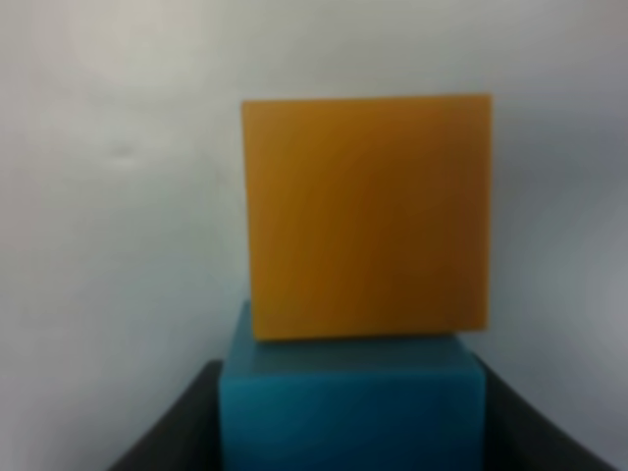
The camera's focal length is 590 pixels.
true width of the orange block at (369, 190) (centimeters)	4
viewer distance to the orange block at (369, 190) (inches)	4
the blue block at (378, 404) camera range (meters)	0.10
